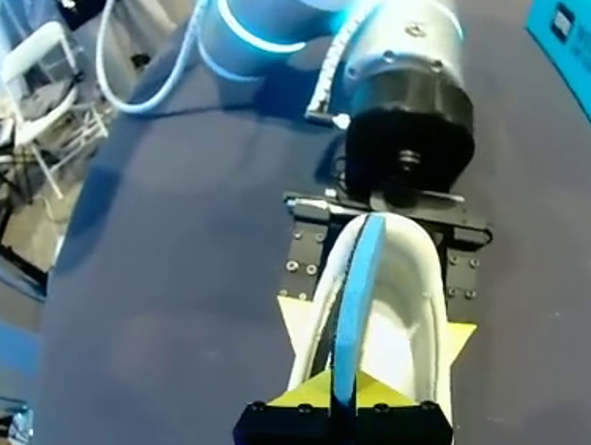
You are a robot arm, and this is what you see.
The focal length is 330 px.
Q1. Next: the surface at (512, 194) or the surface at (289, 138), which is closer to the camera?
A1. surface at (512, 194)

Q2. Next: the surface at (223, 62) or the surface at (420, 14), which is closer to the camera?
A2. surface at (420, 14)

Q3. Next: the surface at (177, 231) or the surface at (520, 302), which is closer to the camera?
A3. surface at (520, 302)

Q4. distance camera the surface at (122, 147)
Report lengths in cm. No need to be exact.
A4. 38

